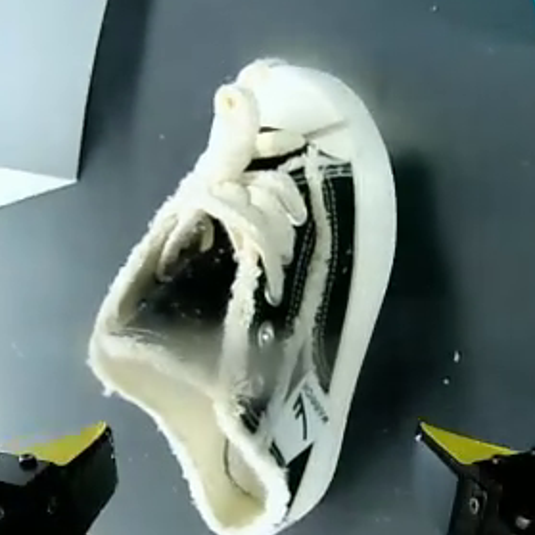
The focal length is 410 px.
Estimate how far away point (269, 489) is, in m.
0.175
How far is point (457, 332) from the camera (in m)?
0.187
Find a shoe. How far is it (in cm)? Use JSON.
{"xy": [236, 317], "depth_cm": 14.0}
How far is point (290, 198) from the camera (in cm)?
16.0
